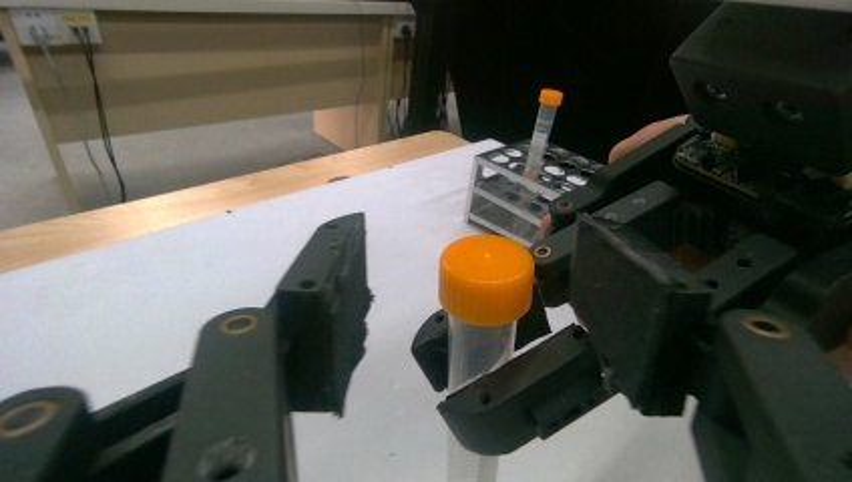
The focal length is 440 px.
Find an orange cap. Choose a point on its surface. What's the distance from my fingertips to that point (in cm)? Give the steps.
Where the fingertips would meet: at (464, 248), depth ≈ 11.2 cm
Orange cap: at (487, 264), depth ≈ 9.5 cm
Forward = object depth - fingertip depth = 9.5 - 11.2 = -1.7 cm
Right of the fingertips ≈ 0.4 cm
Down from the fingertips ≈ 0.3 cm
Total distance = sqrt(forward^2 + right^2 + down^2) = sqrt((-1.7)^2 + 0.4^2 + 0.3^2) = 1.8 cm
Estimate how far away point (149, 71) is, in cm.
128.7
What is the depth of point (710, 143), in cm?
13.5
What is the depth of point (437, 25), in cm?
140.6
